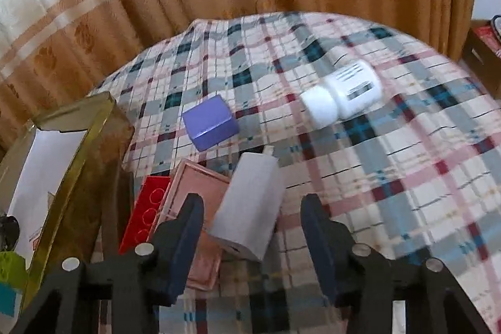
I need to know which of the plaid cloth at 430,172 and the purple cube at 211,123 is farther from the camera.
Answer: The purple cube.
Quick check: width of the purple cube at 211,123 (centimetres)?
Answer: 3.9 centimetres.
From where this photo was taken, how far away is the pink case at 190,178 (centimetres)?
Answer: 15.0 centimetres.
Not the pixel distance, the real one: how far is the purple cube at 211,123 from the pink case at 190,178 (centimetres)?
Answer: 6.2 centimetres.
